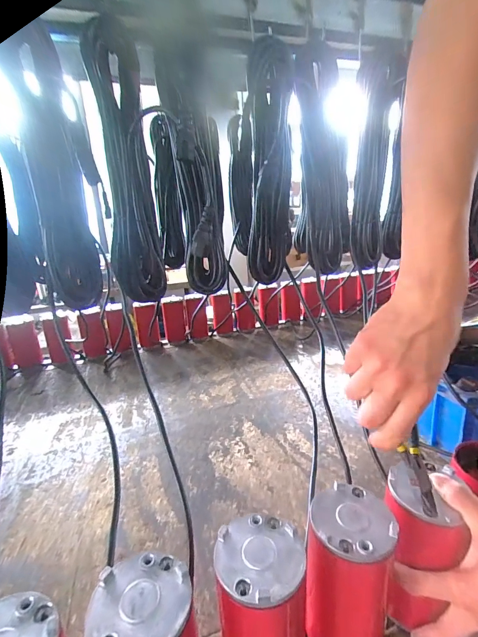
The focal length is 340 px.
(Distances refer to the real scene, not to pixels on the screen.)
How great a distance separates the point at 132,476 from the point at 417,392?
53.5 centimetres

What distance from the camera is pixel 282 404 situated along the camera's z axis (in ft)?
2.748

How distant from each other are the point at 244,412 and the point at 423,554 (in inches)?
19.54

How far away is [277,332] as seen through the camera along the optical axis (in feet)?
4.426

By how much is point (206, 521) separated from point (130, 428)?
0.330 meters

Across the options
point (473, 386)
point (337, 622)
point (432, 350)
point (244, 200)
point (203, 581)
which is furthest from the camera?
point (244, 200)

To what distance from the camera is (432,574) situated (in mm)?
317

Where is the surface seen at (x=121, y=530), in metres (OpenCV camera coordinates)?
(-0.180, 0.323, 0.519)

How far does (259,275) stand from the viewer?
60.5 cm

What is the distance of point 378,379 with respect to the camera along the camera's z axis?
31.0 cm

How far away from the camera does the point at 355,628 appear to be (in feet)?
1.173

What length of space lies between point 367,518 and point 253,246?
423 millimetres

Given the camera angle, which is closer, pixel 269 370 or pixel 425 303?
pixel 425 303

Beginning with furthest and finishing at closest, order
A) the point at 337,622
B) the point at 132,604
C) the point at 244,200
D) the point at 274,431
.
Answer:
the point at 244,200 → the point at 274,431 → the point at 337,622 → the point at 132,604

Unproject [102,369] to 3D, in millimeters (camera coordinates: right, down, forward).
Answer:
(-438, 165, 1091)

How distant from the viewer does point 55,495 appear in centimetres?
60.1

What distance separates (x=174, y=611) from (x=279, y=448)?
1.448ft

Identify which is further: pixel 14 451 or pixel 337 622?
pixel 14 451

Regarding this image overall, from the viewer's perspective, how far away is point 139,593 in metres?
0.259

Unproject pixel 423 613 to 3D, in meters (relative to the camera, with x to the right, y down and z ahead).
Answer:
(0.194, 0.311, 0.358)

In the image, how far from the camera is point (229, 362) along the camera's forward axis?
1105 mm

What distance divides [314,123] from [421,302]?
0.421 m

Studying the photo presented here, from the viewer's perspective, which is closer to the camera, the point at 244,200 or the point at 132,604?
the point at 132,604
